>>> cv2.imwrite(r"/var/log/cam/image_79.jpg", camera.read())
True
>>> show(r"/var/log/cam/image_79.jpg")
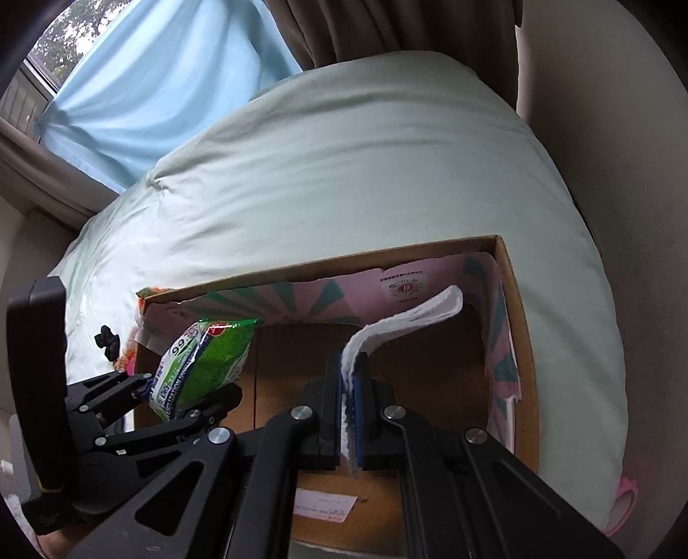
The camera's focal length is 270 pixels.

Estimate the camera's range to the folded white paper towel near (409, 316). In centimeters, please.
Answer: 12.1
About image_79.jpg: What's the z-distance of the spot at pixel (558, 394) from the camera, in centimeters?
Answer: 15.1
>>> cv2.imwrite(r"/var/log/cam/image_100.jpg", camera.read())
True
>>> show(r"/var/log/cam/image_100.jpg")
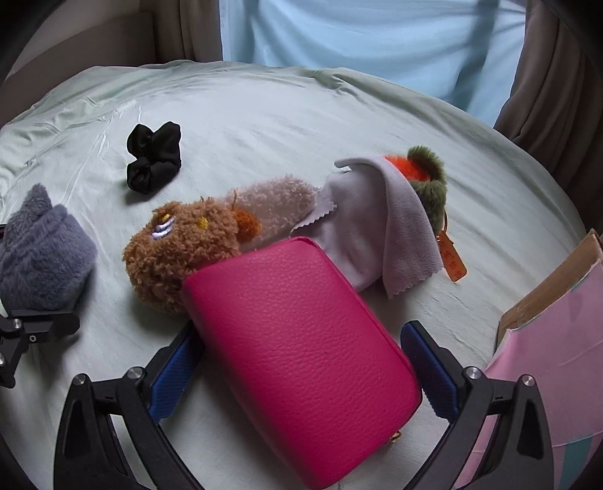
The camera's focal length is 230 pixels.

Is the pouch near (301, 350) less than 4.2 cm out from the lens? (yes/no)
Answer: No
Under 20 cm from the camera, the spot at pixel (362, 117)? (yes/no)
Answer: No
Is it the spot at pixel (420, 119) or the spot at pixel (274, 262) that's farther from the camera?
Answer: spot at pixel (420, 119)
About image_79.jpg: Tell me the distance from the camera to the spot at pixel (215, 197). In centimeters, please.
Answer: 39.9
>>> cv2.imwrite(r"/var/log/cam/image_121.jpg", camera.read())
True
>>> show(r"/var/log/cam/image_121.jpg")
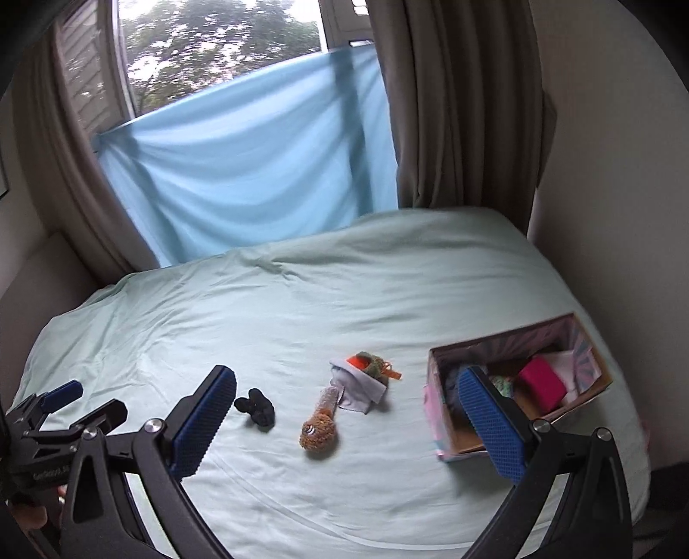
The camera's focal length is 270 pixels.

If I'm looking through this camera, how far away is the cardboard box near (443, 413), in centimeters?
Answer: 31.9
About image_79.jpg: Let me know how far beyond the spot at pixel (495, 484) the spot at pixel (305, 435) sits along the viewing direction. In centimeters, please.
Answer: 2.7
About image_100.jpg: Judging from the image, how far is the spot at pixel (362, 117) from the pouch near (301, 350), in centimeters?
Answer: 34.7
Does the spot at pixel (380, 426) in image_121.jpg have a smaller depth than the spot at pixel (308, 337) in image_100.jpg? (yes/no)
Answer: No
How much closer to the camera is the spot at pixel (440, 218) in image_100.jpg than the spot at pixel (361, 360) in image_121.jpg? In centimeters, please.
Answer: 33.9
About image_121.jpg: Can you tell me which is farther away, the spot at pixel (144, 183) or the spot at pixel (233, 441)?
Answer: spot at pixel (144, 183)
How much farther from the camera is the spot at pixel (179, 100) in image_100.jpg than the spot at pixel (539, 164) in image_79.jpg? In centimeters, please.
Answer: 10.4
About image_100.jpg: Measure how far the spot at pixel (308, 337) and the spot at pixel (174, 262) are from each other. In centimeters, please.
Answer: 6.8
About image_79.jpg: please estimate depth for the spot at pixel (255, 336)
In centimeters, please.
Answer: 26.3
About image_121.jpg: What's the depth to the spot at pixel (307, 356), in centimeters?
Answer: 54.1
